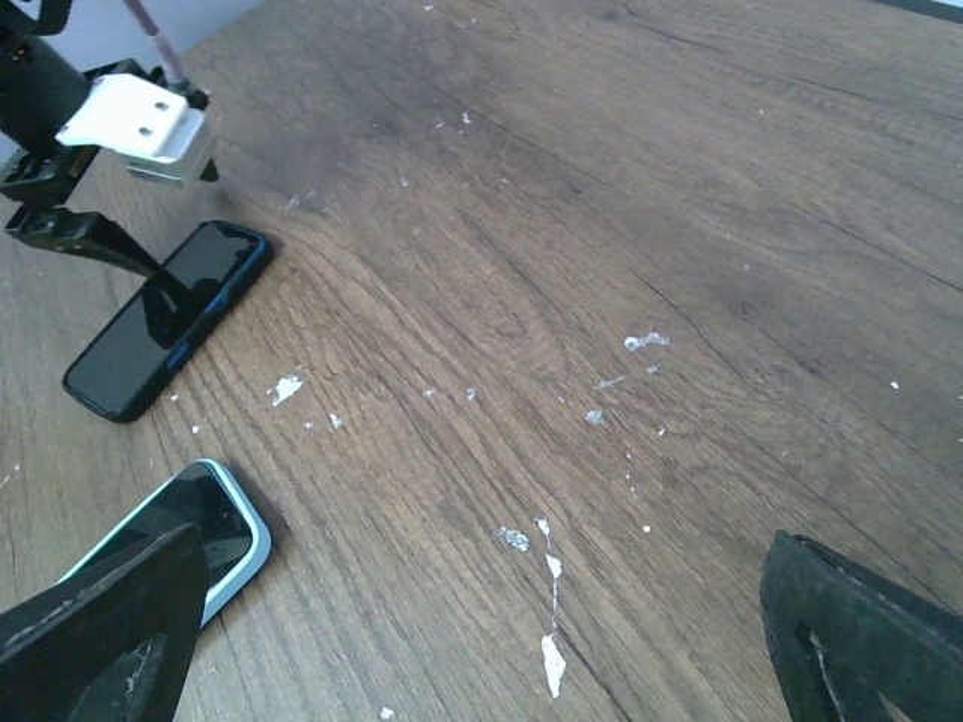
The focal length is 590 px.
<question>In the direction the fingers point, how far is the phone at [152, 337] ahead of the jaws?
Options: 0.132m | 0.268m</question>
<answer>0.268m</answer>
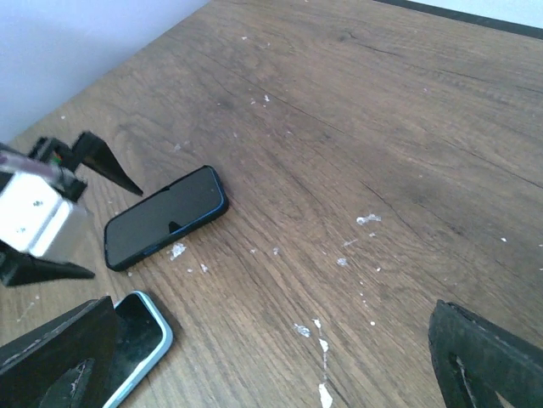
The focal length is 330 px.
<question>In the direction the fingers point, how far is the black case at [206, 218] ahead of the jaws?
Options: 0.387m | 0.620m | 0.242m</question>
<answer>0.242m</answer>
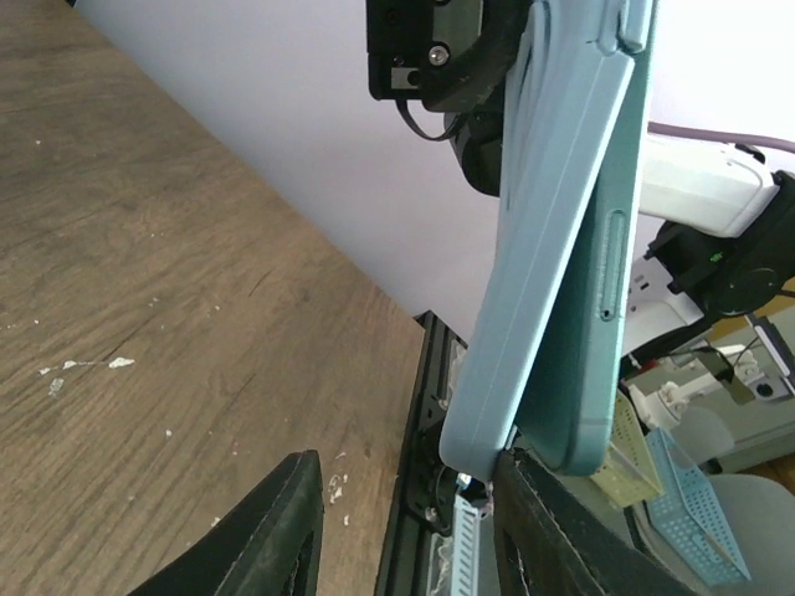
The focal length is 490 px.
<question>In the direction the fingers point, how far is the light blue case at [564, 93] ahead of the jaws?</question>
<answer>0.020m</answer>
